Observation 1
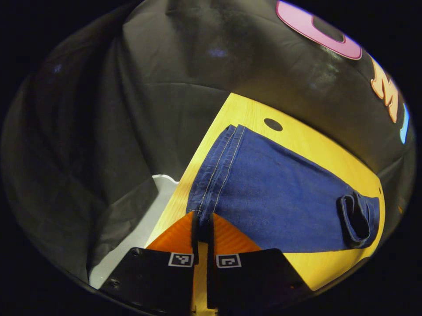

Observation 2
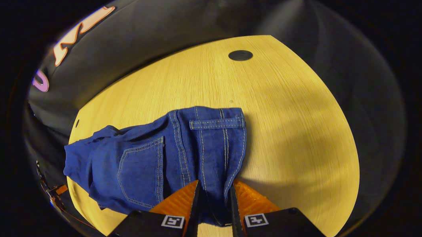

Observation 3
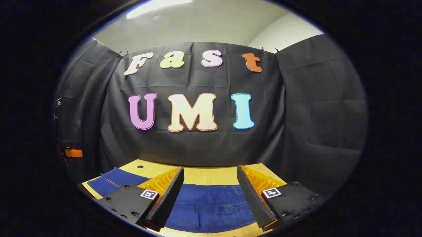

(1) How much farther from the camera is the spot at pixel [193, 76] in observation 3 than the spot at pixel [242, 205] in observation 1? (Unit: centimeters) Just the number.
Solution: 52.2
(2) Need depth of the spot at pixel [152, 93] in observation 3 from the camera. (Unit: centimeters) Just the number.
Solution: 62.6
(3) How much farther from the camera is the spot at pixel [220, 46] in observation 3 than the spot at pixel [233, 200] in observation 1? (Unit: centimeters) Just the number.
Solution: 54.3
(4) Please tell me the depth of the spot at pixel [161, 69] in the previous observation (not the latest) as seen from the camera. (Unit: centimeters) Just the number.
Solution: 28.5
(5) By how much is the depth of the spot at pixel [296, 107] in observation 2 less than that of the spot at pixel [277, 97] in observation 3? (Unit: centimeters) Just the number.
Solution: 59.7
